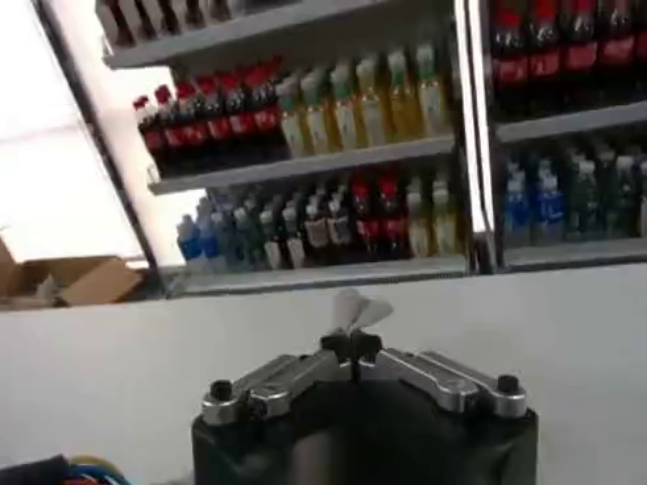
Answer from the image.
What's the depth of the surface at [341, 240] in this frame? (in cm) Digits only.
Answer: 123.6
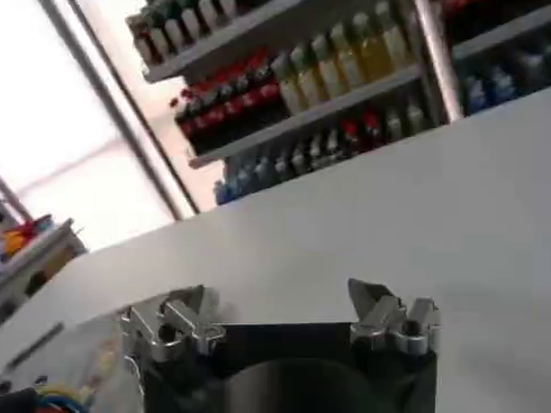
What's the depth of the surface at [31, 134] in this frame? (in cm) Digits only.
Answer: 235.9
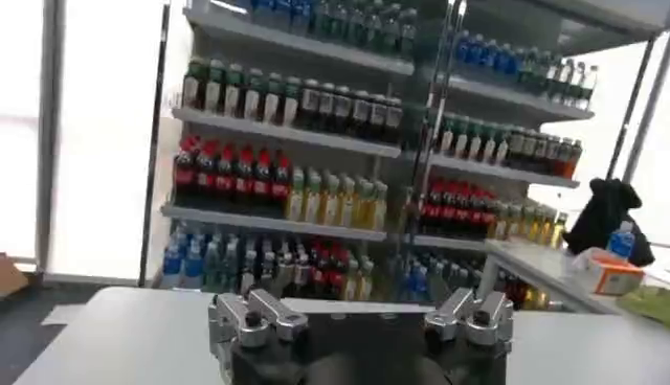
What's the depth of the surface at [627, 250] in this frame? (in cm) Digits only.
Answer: 114.9
